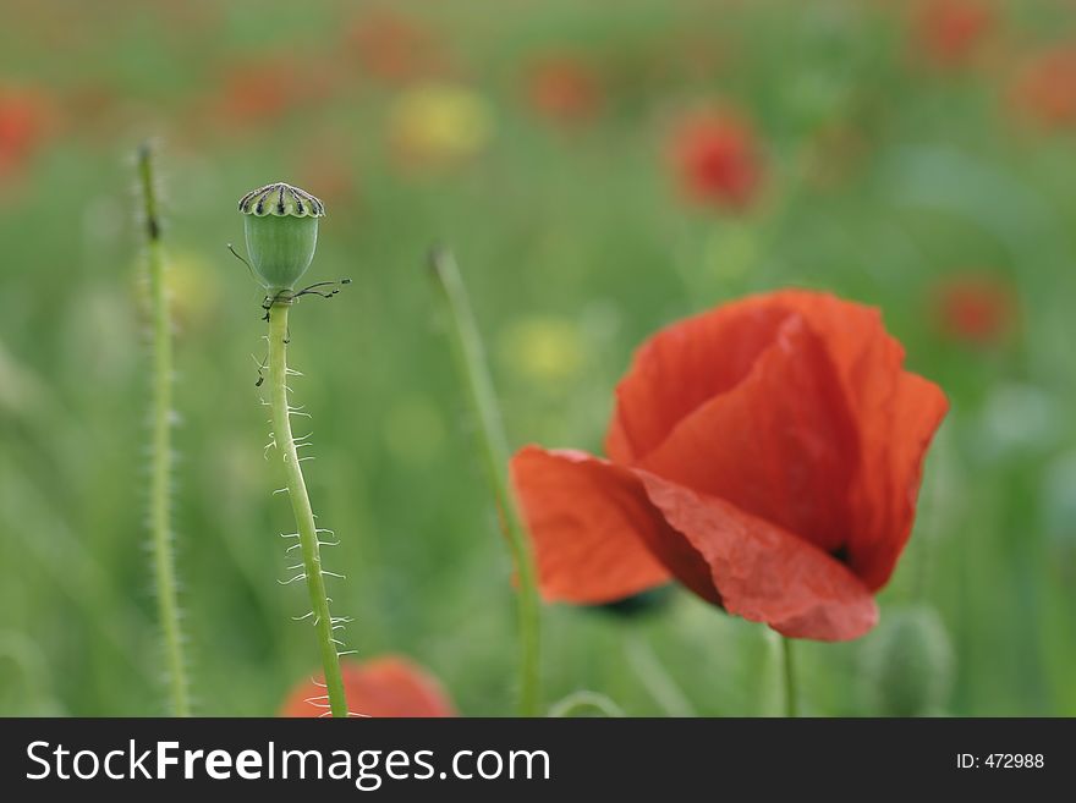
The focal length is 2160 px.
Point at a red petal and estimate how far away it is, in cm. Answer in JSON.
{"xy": [878, 425], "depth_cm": 31.6}
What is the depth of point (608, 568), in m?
0.346
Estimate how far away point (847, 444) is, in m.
0.326
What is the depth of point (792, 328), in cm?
32.1
